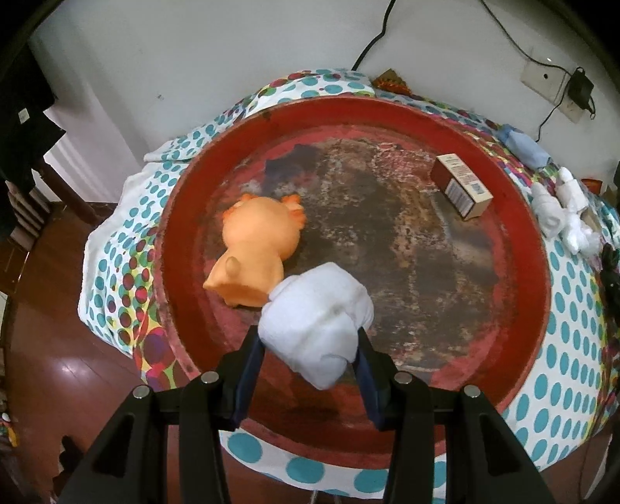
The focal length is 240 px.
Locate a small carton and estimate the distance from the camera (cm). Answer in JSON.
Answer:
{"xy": [462, 190], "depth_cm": 17.7}

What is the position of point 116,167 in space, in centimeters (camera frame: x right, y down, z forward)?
(-76.1, -35.1, 67.1)

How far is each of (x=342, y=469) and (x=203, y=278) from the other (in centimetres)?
17.1

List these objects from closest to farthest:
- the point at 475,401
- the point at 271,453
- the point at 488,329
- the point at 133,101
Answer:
the point at 475,401
the point at 271,453
the point at 488,329
the point at 133,101

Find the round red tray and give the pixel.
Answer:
(538, 240)

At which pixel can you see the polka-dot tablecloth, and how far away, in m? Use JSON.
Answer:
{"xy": [116, 248], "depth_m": 0.317}

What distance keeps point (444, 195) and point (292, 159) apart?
0.156 m

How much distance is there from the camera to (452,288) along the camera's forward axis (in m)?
0.161

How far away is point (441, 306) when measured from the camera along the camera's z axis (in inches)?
6.11

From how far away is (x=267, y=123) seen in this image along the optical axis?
224 mm

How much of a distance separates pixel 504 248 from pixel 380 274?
0.140 m

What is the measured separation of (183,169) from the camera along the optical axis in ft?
1.493

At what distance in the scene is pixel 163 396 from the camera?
0.062m

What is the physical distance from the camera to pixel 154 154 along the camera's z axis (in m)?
0.487

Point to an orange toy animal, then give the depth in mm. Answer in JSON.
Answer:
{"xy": [258, 256], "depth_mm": 138}

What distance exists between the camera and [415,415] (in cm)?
5.2

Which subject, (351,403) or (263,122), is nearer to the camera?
(351,403)

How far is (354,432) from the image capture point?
0.373 ft

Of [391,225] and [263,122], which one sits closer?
[391,225]

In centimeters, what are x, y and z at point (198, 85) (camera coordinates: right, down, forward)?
(-23.6, -36.4, 38.1)

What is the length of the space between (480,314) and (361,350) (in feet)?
0.420
